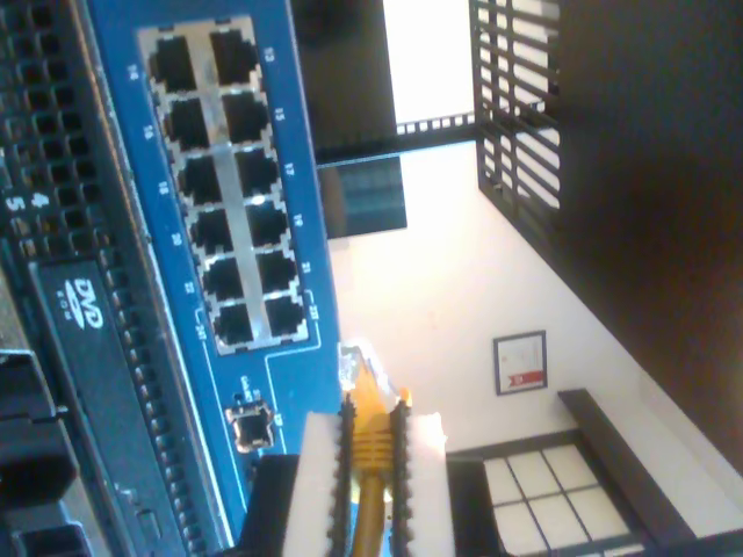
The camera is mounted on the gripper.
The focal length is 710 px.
Question: Someone faces the lens and wants the DVD drive at (87, 302). Starting from the small single port at (250, 427), which way should they reach, their left or right?
[A] right
[B] left
Answer: [A] right

Question: If the robot clears objects from left to right in the image, which does it pick first, the small single port at (250, 427) or the DVD drive at (87, 302)?
[A] the DVD drive
[B] the small single port
Answer: [A] the DVD drive

Question: Plotting raw top-origin pixel (x, y) centers on a standard y-up chart, which point sits nearer the chart's top, the small single port at (250, 427) or the DVD drive at (87, 302)?
[A] the small single port
[B] the DVD drive
Answer: [A] the small single port

